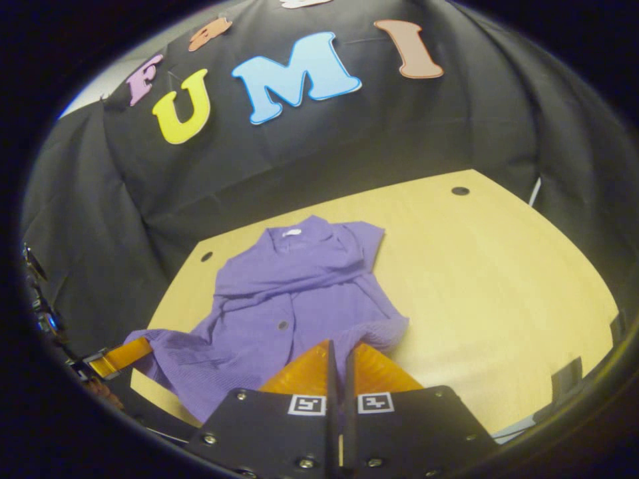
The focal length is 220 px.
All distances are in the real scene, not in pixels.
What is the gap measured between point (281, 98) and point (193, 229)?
0.689 metres

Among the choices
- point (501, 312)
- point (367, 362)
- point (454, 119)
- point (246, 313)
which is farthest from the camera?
point (454, 119)

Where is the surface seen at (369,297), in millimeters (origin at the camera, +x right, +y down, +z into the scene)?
(78, 105, 323)

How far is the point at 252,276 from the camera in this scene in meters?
0.413

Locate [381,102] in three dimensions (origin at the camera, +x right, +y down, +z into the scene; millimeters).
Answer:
(160, -441, 466)

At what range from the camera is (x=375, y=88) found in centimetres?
43.7

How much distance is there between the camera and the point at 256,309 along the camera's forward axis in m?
0.381

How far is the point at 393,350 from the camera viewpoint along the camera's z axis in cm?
24.0

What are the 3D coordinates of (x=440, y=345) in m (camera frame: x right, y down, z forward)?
(0.158, 0.161, 0.218)

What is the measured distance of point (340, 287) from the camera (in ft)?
1.181

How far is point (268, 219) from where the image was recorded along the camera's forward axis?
74.5 cm

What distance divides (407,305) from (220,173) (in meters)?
0.718

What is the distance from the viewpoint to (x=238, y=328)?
13.67 inches

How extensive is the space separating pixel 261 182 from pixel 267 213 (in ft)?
0.436

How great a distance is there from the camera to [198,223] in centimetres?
80.0

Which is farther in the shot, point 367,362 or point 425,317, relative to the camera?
point 425,317

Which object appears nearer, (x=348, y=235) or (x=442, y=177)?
(x=348, y=235)

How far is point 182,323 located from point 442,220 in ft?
2.278

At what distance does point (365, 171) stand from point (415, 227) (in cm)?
28.4

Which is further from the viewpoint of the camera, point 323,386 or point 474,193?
point 474,193

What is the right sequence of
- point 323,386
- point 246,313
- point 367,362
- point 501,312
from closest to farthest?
1. point 323,386
2. point 367,362
3. point 501,312
4. point 246,313

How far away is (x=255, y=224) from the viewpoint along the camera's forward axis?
0.749 metres

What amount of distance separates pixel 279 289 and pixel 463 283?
323 mm
